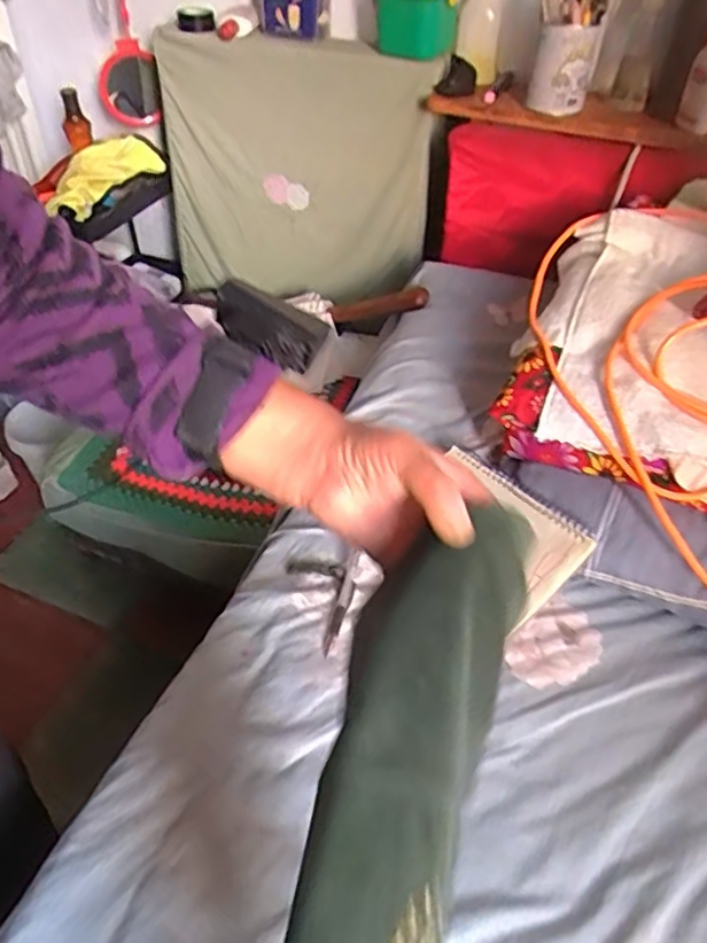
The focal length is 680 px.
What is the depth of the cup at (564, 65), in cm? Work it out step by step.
Endpoints: (574, 24), (552, 116)
True span ~ 12.7 cm
Apparent span = sqrt((574 - 552)**2 + (116 - 24)**2) = 95 px
Distance from the camera = focal length * true span / apparent span = 680 * 12.7 / 95 = 90.9 cm
